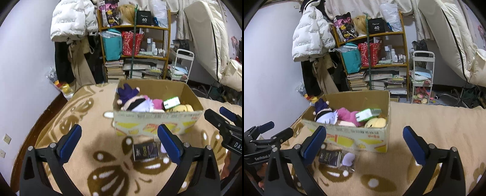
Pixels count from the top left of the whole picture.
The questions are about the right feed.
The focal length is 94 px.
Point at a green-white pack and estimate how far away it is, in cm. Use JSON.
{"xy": [367, 114], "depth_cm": 25.1}
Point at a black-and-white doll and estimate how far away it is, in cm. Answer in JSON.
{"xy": [326, 116], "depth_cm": 24.8}
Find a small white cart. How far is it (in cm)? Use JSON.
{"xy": [422, 78], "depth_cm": 67.3}
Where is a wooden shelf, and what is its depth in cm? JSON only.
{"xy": [391, 33], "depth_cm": 64.9}
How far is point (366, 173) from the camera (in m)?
0.181
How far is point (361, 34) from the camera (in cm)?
78.4
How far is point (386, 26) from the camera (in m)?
0.669
